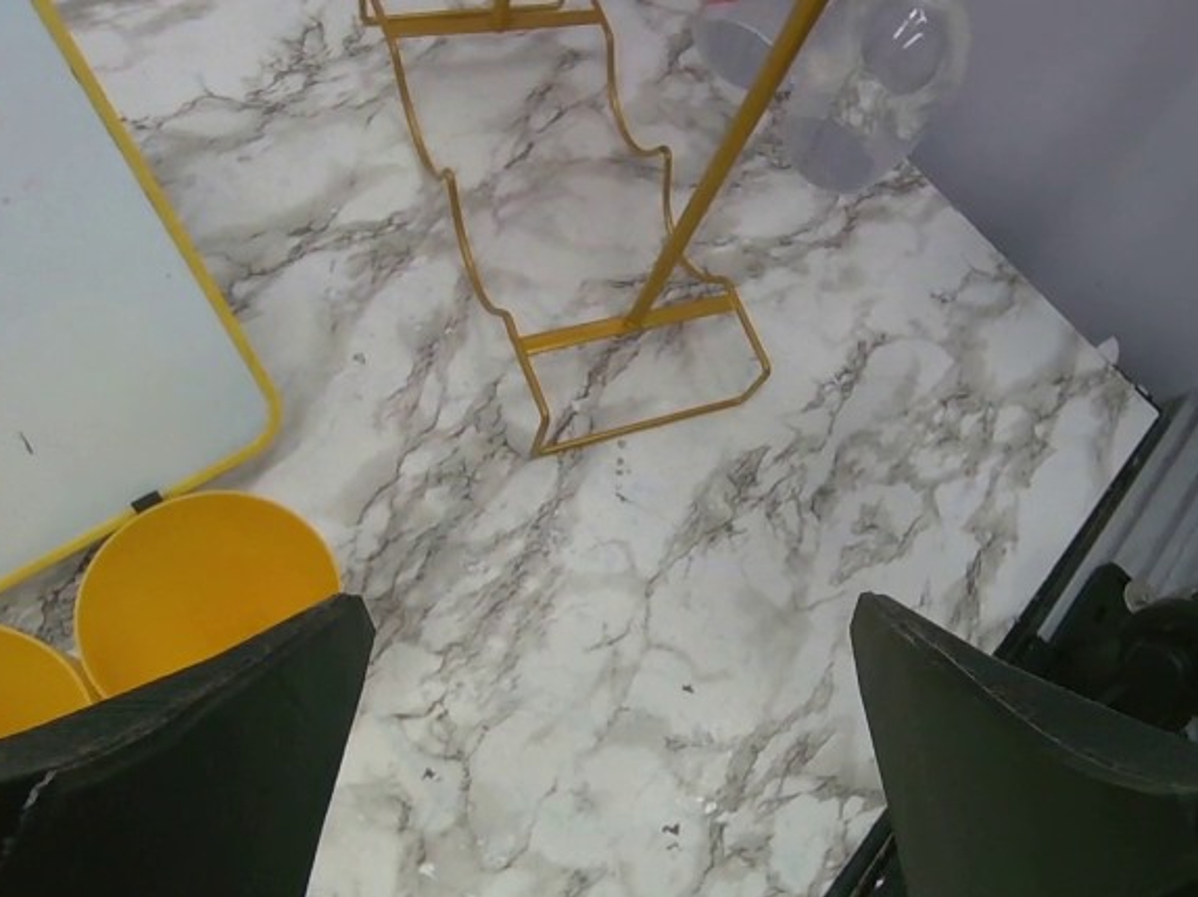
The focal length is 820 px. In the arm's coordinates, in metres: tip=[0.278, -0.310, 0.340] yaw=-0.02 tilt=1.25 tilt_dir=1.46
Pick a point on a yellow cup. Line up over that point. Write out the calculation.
Yellow cup: at (197, 574)
Going straight down, the gripper lands at: (462, 752)
Error right in the picture: about -0.116 m
Error up in the picture: about 0.054 m
Picture right, in the arm's axes = (cos(yaw), sin(yaw)) = (cos(-0.02), sin(-0.02)) = (1.000, -0.020)
Picture up, in the arm's axes = (-sin(yaw), cos(yaw)) = (0.020, 1.000)
Move = error right * picture right + error up * picture up = -0.116 * (1.000, -0.020) + 0.054 * (0.020, 1.000) = (-0.115, 0.056) m
Goal = tip + move = (0.278, -0.310) + (-0.115, 0.056) = (0.163, -0.254) m
Distance to move = sqrt((-0.115)^2 + 0.056^2) = 0.128 m
Lined up before moving (within 0.02 m)? 0.128 >= 0.02, so no
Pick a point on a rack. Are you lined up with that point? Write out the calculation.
Rack: at (614, 324)
Going straight down, the gripper lands at: (462, 752)
Error right in the picture: about 0.065 m
Error up in the picture: about 0.243 m
Picture right, in the arm's axes = (cos(yaw), sin(yaw)) = (cos(-0.02), sin(-0.02)) = (1.000, -0.020)
Picture up, in the arm's axes = (-sin(yaw), cos(yaw)) = (0.020, 1.000)
Move = error right * picture right + error up * picture up = 0.065 * (1.000, -0.020) + 0.243 * (0.020, 1.000) = (0.070, 0.242) m
Goal = tip + move = (0.278, -0.310) + (0.070, 0.242) = (0.348, -0.068) m
Distance to move = sqrt(0.070^2 + 0.242^2) = 0.252 m
Lined up (within 0.02 m)? 0.252 >= 0.02, so no
